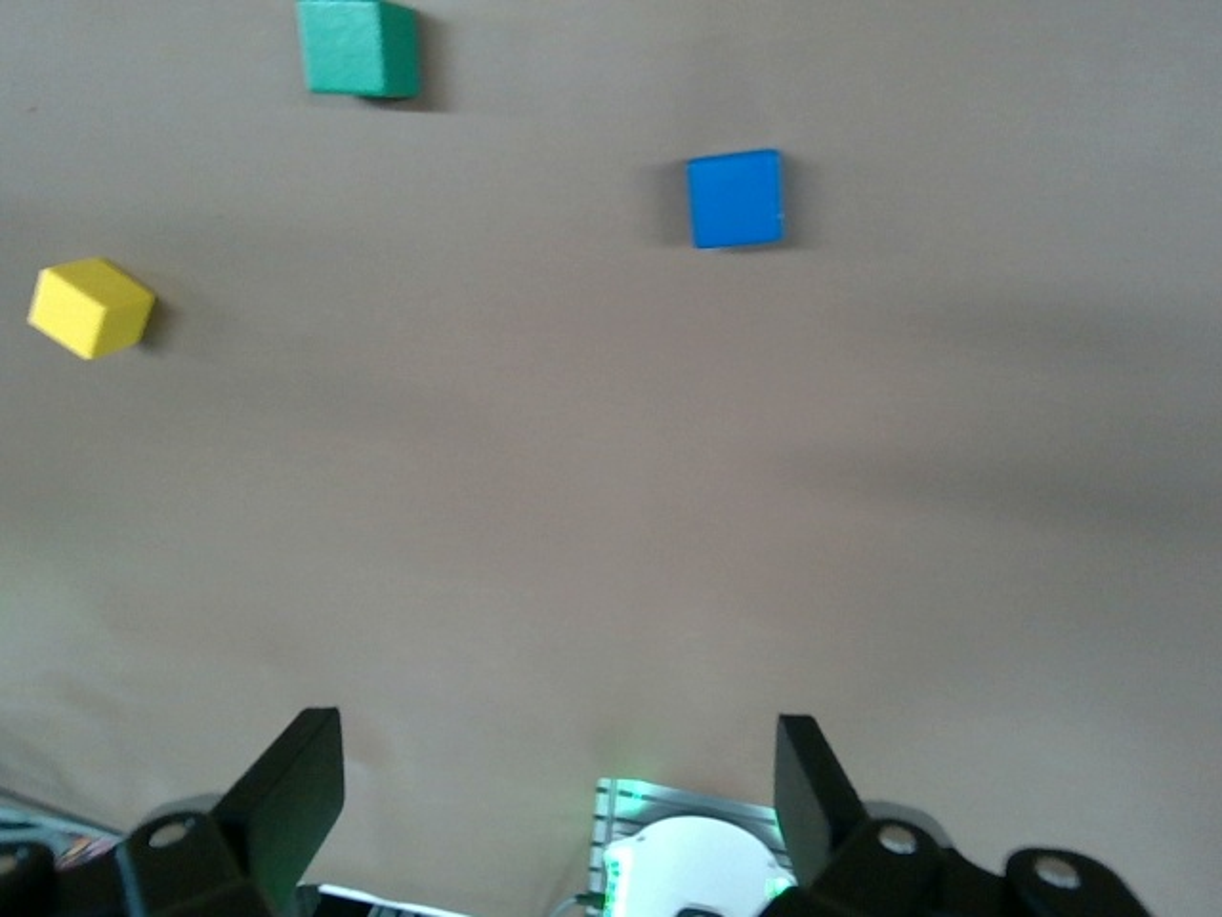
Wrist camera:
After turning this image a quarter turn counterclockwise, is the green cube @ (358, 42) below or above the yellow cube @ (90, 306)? above
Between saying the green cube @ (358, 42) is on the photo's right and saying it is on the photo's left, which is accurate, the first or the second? the second
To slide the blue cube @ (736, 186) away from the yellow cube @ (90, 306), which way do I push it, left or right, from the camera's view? right
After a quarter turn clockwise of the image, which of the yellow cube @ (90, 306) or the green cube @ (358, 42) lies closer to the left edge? the yellow cube
